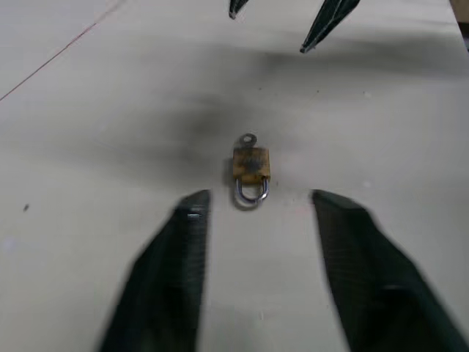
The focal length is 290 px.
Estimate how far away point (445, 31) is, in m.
0.312
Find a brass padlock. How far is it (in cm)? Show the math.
Location: (251, 163)
Opposite edges: (233, 169), (269, 169)
Span in pixels = 269 − 233 = 36 px
Real span ≈ 2.2 cm
Depth = focal length × real span / span in pixels = 290 × 2.2 / 36 = 17.7 cm
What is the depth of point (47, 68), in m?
0.270
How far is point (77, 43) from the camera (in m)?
0.299
